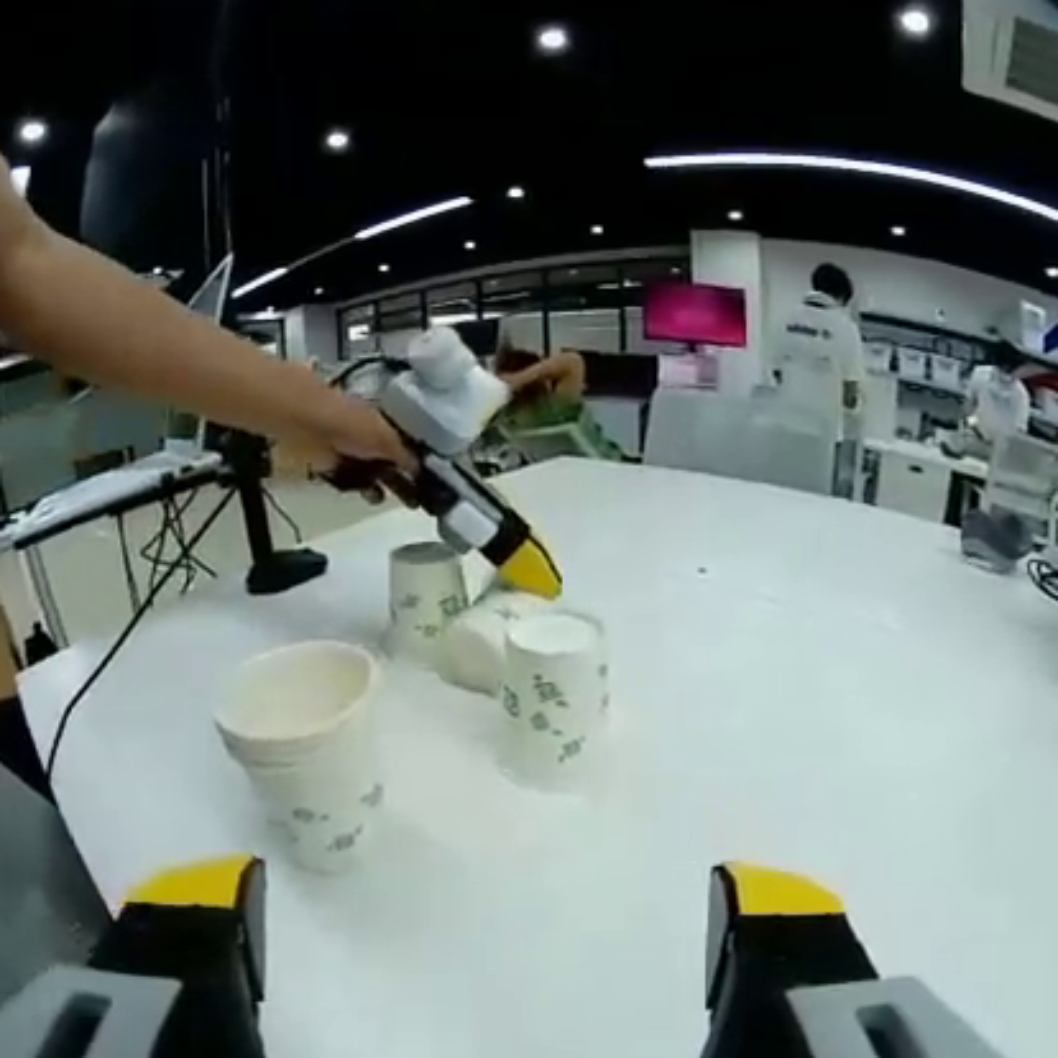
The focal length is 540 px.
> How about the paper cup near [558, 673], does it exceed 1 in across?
yes
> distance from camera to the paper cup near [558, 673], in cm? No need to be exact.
26 cm
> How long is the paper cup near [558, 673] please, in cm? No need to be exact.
10 cm
